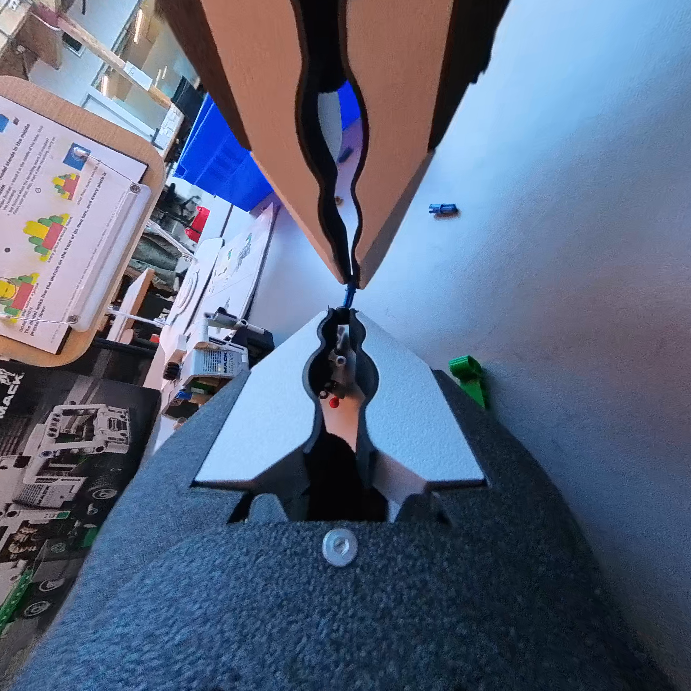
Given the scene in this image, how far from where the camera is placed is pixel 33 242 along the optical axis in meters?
0.377

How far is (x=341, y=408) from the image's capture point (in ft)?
0.575

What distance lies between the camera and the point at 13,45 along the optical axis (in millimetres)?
4495

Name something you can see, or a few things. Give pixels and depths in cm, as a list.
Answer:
- blue bin (224, 168): 36.2 cm
- wooden board (150, 209): 41.4 cm
- black connector (342, 308): 13.6 cm
- loose blue pin (442, 209): 16.3 cm

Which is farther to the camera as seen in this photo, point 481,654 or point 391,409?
point 391,409

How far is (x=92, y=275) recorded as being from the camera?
0.375 meters

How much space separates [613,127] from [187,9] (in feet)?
0.512

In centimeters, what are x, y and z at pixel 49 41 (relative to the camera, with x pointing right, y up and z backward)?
(-473.2, 485.2, -463.4)

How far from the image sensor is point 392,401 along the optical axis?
0.085m

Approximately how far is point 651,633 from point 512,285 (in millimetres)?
112

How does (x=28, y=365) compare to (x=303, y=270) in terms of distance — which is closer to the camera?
(x=303, y=270)

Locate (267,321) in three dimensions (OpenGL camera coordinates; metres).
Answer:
(-0.075, 0.024, -0.281)

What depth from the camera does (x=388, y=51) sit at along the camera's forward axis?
7.2cm

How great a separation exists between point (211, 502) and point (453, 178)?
0.194m

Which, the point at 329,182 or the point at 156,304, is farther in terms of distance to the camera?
the point at 156,304

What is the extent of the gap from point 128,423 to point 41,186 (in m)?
0.336

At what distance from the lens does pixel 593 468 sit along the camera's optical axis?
9.0 centimetres

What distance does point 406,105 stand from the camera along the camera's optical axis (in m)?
0.079
